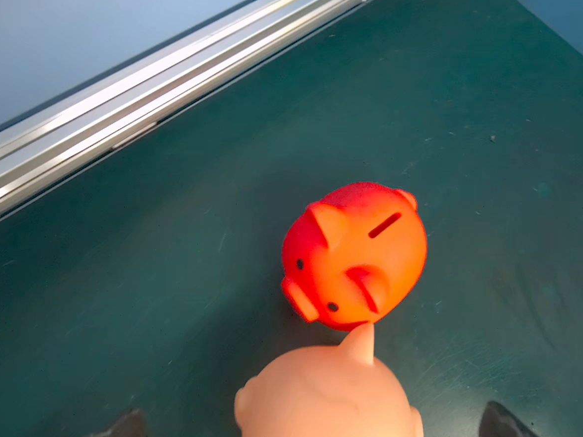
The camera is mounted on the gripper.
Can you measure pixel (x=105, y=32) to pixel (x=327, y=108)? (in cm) Approximately 22.1 cm.
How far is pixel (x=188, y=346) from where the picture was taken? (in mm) Approximately 284 mm.
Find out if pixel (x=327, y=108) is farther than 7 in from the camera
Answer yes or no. Yes.
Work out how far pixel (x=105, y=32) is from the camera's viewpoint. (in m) Approximately 0.305 m.
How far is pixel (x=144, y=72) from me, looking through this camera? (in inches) Approximately 12.2 in.
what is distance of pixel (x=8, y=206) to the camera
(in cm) Approximately 30.2 cm.
